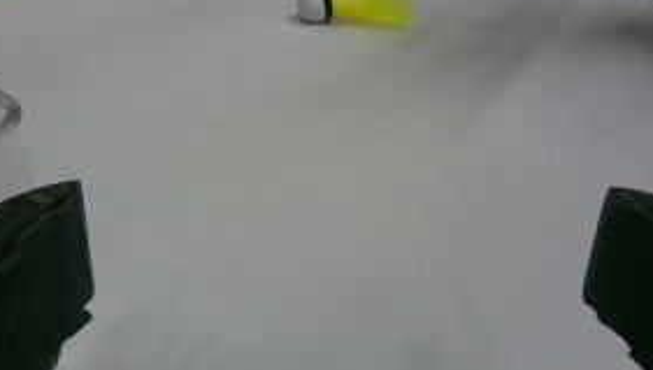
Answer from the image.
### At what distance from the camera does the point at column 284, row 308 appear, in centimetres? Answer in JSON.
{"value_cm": 17.7}

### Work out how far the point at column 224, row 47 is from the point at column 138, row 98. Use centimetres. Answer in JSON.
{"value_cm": 8.3}

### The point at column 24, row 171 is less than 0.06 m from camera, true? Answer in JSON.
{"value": false}

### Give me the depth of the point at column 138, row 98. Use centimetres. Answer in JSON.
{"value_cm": 27.2}

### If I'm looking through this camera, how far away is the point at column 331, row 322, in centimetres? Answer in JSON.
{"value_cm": 17.5}

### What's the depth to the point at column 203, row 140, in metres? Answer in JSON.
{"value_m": 0.248}

